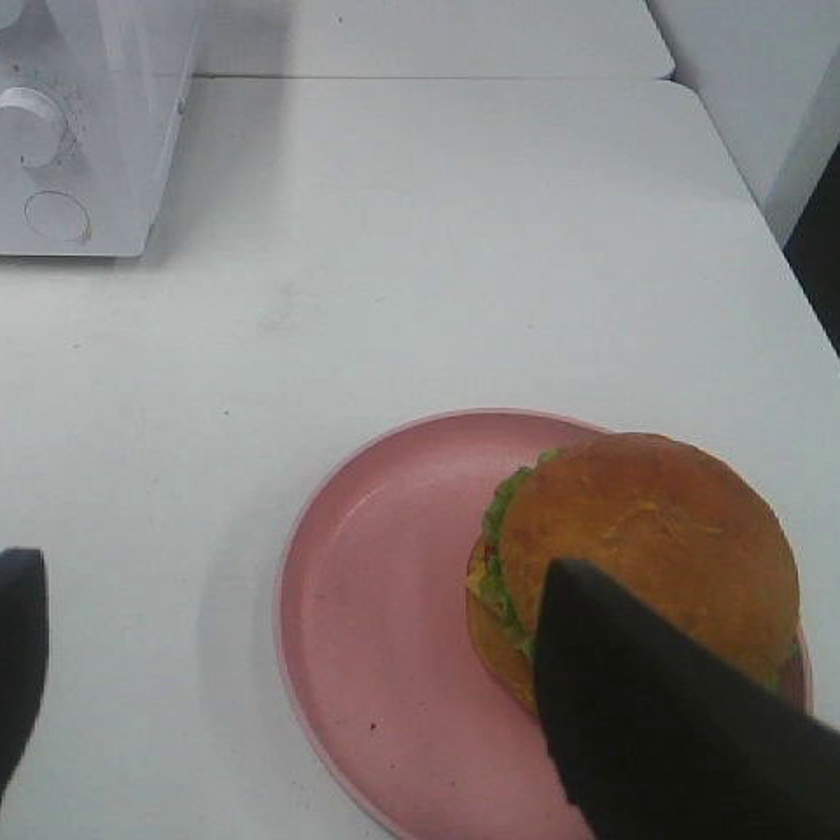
(1) How far forward of the tool tip is the burger at (651, 545), along the tool axis? (Unit: inches) Roughly is fine. Leave out the unit.
Solution: 6
(2) How far forward of the tool tip is the round pink plate at (380, 650), along the tool axis? (Unit: inches) Roughly is fine. Leave out the unit.
Solution: 8
(3) In the left-right direction, how far is the burger at (651, 545) from the fingers? (Unit: inches) Roughly is fine. Leave out the unit. Count right as positive.
Solution: 4
